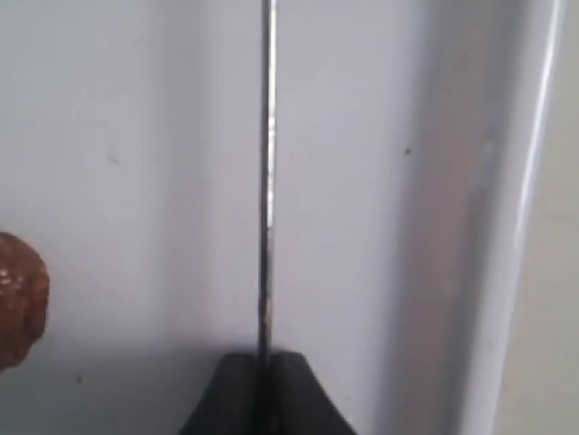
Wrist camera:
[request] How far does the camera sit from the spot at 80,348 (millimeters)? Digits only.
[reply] 117
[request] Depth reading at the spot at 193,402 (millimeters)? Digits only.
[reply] 122
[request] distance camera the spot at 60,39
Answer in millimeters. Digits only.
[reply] 104
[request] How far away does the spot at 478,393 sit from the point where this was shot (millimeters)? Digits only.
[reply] 117
